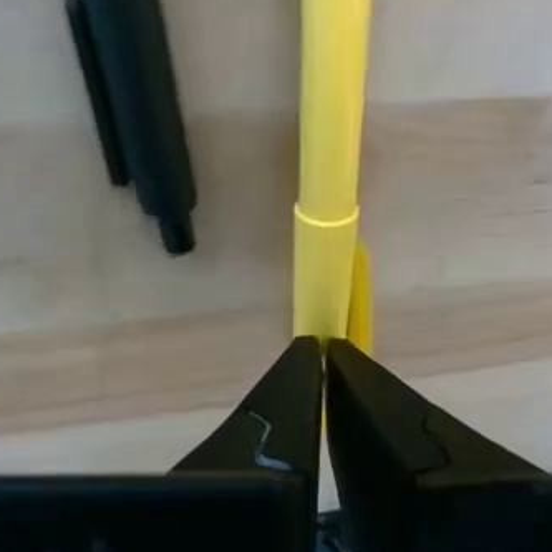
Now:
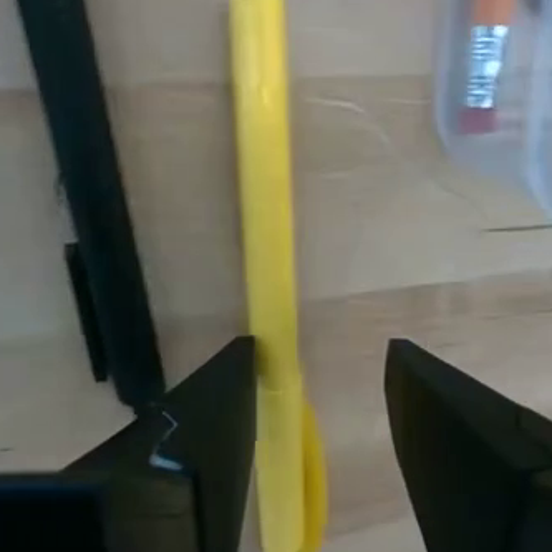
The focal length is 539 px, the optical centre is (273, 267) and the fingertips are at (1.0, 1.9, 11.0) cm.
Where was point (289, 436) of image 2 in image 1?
[336, 273]
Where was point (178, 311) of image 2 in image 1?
[220, 103]
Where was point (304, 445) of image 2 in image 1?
[352, 289]
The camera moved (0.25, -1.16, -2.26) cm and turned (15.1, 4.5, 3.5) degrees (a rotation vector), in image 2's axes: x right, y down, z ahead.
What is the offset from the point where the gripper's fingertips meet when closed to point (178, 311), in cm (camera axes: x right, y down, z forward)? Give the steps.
Same point in image 1: (220, 103)
Lens distortion: small
Without the rotation = (220, 103) rotated by (-15.1, -4.5, -3.5) degrees = (174, 254)
Shift in y = 254 - 311 = -57 px
Pixels from centre = 254 - 267 = -13 px
Depth = (focal length * move down - pixels from centre * move ahead) / shift = (539 * (-1.16) - (-13) * (-2.26)) / (-57) = (-625.24 - 29.38) / (-57) = -654.62 / (-57) = 11.5 cm
Right of the camera = (x - centre x) * depth / focal length = (178 - 273) * 11.5 / 539 = -2.0 cm
Down from the camera = (y - centre y) * depth / focal length = (311 - 267) * 11.5 / 539 = 0.9 cm
From the fingertips = (right, down, depth) - fingertips = (-2.0, 0.9, 11.5) - (1.0, 1.9, 11.0) = (-3.0, -1.0, 0.5) cm
Would closing now pinch that exact spot? maybe
